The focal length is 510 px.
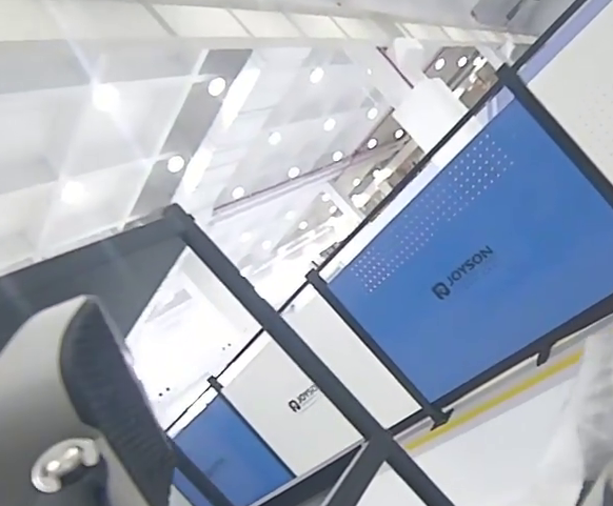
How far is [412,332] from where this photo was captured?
279.0 centimetres

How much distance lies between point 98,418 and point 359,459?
18.73 inches

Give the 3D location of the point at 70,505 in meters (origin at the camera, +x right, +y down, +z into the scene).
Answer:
(-0.037, 0.039, 0.077)

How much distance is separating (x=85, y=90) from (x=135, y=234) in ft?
13.888

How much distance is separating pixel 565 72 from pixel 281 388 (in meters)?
2.177

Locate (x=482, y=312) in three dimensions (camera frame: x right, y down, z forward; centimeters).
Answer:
(91.4, 30.7, 252.6)

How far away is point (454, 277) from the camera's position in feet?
8.346

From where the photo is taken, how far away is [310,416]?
114.62 inches

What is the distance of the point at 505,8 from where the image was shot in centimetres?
609.3

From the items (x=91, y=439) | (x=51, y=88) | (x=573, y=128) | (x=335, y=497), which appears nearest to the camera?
(x=91, y=439)

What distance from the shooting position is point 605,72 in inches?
74.78

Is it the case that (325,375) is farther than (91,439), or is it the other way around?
(325,375)

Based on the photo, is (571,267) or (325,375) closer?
(325,375)

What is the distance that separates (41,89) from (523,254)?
3.621m

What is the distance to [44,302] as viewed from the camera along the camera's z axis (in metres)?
0.480

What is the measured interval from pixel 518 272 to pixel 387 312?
779mm

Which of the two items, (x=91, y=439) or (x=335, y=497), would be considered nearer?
(x=91, y=439)

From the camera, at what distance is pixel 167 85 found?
4689 millimetres

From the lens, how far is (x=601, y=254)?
212.5 cm

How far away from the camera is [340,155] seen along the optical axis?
555.6 cm

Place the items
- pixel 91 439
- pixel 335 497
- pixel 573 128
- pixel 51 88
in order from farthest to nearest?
1. pixel 51 88
2. pixel 573 128
3. pixel 335 497
4. pixel 91 439

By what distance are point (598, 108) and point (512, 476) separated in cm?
147.9

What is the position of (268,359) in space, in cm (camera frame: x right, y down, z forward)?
(-22.8, 63.6, 299.9)
